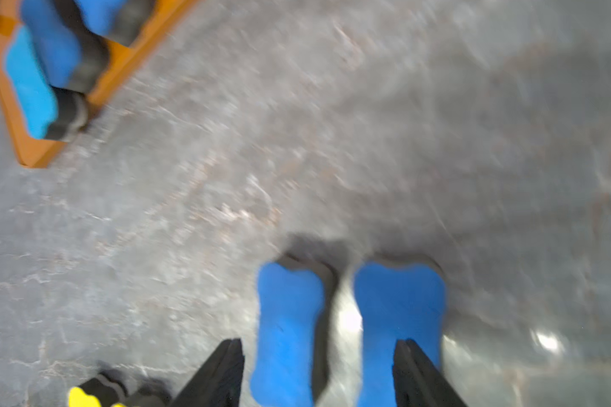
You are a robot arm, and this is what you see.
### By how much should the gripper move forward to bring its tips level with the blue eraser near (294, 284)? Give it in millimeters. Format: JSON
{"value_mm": 41}

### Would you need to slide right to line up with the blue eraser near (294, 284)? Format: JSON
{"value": false}

